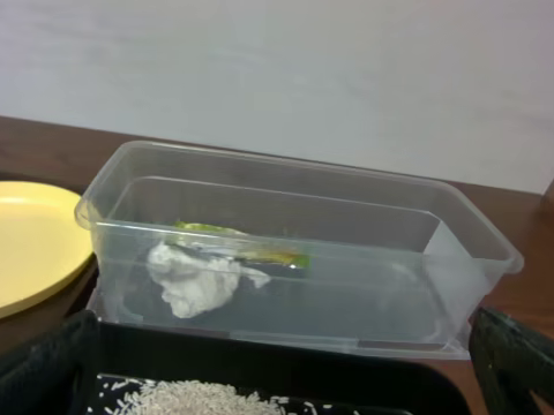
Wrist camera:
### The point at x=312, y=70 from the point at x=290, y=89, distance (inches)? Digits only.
1.7

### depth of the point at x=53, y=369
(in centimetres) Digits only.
7.9

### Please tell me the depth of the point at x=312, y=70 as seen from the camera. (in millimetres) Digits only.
554

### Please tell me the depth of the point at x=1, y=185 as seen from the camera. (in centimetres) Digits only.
38.3

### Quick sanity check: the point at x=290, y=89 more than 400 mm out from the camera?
yes

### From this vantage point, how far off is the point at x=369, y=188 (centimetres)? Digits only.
36.4

